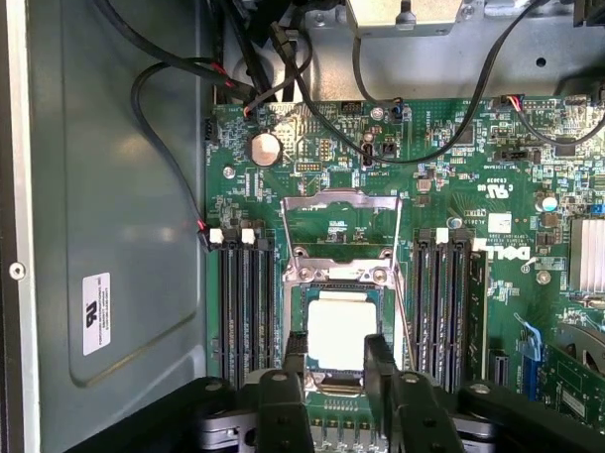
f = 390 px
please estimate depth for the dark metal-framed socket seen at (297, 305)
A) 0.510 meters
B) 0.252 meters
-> B
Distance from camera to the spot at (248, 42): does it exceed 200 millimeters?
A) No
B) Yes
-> B
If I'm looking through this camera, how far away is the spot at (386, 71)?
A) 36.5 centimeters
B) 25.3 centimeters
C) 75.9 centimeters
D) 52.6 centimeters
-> B
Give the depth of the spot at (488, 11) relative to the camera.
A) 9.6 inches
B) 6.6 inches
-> A
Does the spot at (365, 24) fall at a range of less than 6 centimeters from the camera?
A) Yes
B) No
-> B
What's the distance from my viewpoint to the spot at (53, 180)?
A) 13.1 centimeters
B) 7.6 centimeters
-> A
